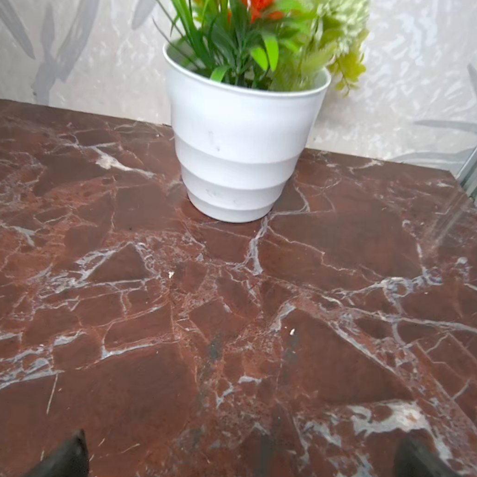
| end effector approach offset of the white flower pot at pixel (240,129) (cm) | 17 |
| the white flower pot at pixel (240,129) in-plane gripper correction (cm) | right: 1; up: 7 |
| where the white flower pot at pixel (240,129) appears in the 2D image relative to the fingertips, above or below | above |
